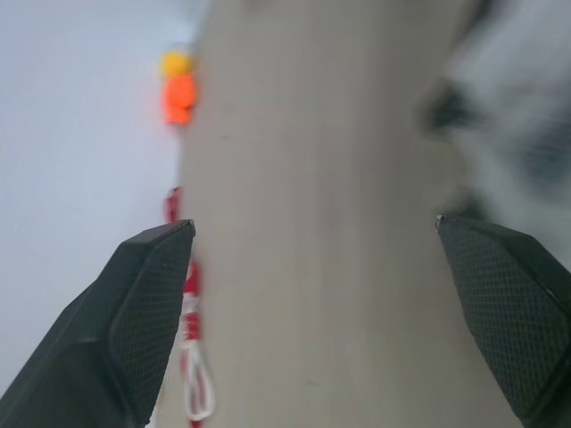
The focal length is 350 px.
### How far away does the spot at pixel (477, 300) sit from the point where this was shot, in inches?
The spot at pixel (477, 300) sits about 3.3 in away.

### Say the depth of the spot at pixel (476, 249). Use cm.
The camera is 8.2 cm from the spot at pixel (476, 249).

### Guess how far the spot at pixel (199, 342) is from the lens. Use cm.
Depth: 45.8 cm.

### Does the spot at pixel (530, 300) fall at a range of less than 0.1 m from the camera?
Yes.

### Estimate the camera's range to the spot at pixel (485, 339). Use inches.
It's 3.1 in away.

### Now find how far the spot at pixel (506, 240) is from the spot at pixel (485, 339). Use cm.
About 2.4 cm.

